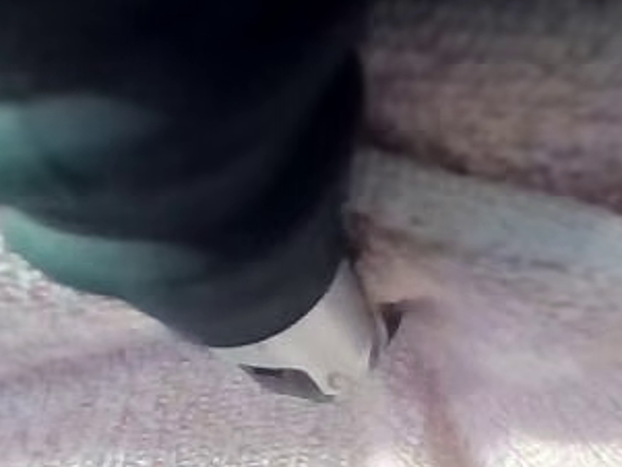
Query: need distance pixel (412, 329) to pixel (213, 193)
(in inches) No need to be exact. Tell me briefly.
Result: Just about 2 inches.
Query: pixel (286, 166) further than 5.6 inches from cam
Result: no
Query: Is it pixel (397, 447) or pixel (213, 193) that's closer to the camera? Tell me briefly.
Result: Closer: pixel (213, 193)
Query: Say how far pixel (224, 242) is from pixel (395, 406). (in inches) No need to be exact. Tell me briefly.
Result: About 2 inches apart.
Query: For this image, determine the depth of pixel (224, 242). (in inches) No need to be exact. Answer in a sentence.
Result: Its depth is about 3 inches.
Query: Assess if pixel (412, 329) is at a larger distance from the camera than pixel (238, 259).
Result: yes
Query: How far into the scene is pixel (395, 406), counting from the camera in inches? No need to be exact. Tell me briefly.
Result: 4 inches from the camera.
